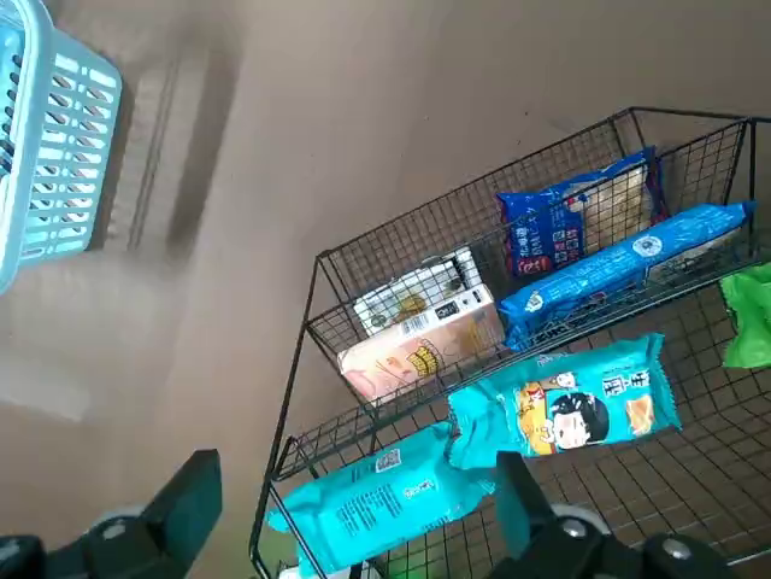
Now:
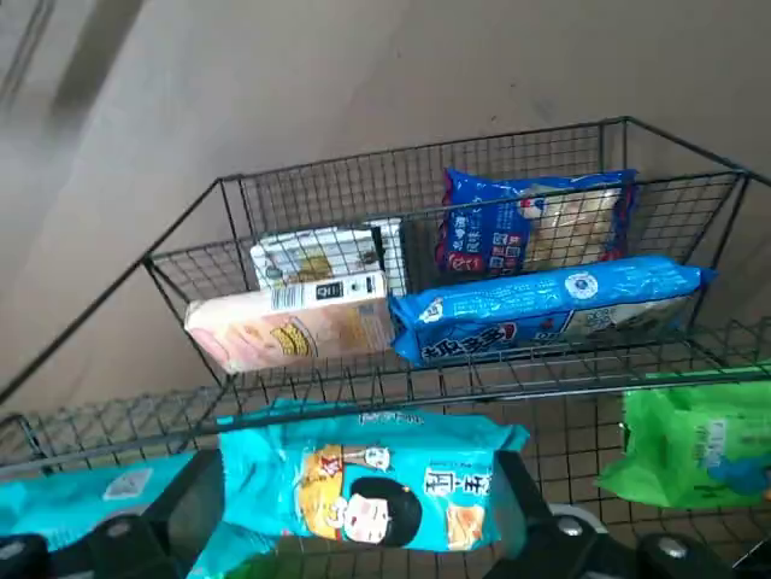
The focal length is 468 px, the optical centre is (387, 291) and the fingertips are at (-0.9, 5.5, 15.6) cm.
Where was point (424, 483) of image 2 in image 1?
[603, 389]
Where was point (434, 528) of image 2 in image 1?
[620, 422]
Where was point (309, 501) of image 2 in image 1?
[527, 427]
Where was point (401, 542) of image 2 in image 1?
[599, 440]
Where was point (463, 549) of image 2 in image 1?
[644, 433]
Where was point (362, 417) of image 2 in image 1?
[540, 362]
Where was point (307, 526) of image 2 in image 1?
[531, 446]
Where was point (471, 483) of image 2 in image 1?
[636, 379]
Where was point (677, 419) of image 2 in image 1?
[766, 289]
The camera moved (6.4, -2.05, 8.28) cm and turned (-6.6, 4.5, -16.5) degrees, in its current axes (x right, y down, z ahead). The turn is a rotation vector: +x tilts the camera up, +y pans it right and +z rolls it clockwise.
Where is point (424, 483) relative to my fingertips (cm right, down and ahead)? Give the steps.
In image 1: (603, 389)
Lens distortion: small
With the camera's turn undone = (603, 389) rotated by (6.6, -4.5, 16.5) degrees = (529, 381)
Disparity in x = 529 - 424 = 105 px
Pixels from centre = 529 - 387 = 142 px
Depth = (focal length · move right - pixels from centre · move ahead) / disparity = (468 · 6.4 - 142 · 8.28) / 105 = (2995.2 - 1175.76) / 105 = 1819.44 / 105 = 17.3 cm
Right of the camera = (x - centre x) · depth / focal length = (424 - 387) · 17.3 / 468 = 1.4 cm
Down from the camera = (y - centre y) · depth / focal length = (483 - 291) · 17.3 / 468 = 7.1 cm
Offset = (right, down, depth) - fingertips = (1.4, 7.1, 17.3) - (-0.9, 5.5, 15.6) = (2.3, 1.6, 1.7) cm
Would closing now pinch that exact spot? no
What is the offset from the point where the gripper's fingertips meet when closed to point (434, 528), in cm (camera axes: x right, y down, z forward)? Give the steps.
In image 1: (620, 422)
Lens distortion: small
With the camera's turn undone = (620, 422) rotated by (6.6, -4.5, 16.5) degrees = (534, 414)
Disparity in y = 414 - 528 = -114 px
Pixels from centre = 414 - 291 = 123 px
Depth = (focal length · move down - pixels from centre · move ahead) / disparity = (468 · (-2.05) - 123 · 8.28) / (-114) = (-959.4 - 1018.44) / (-114) = -1977.84 / (-114) = 17.3 cm
Right of the camera = (x - centre x) · depth / focal length = (434 - 387) · 17.3 / 468 = 1.7 cm
Down from the camera = (y - centre y) · depth / focal length = (528 - 291) · 17.3 / 468 = 8.8 cm
Offset = (right, down, depth) - fingertips = (1.7, 8.8, 17.3) - (-0.9, 5.5, 15.6) = (2.6, 3.3, 1.7) cm
Would closing now pinch that exact spot? no
